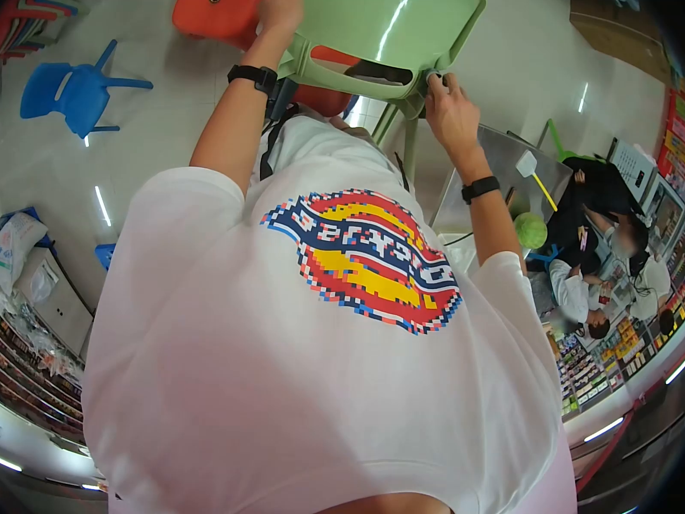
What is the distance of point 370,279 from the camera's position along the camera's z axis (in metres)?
0.220

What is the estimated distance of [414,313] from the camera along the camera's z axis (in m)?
0.227

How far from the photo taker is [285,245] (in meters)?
0.218

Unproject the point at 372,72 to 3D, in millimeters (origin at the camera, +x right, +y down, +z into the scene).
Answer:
(75, -400, 472)

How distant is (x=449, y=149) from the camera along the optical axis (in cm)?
40.5

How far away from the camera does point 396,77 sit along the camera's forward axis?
1.501 ft

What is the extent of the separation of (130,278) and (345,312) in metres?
0.178

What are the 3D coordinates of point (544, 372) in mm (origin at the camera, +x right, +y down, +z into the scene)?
(219, 123, 201)

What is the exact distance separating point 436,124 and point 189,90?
120.2cm

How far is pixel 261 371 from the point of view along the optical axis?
0.475 feet

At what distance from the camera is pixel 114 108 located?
0.910m

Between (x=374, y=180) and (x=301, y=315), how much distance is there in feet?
0.752

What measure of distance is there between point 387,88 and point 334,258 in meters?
0.357

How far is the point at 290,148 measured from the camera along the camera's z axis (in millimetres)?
419

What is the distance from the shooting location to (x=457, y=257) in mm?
1174

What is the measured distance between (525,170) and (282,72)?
107.7cm

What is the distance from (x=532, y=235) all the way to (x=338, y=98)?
1.010 meters

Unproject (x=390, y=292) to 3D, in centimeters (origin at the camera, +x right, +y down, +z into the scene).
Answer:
(4.1, 3.0, 22.3)
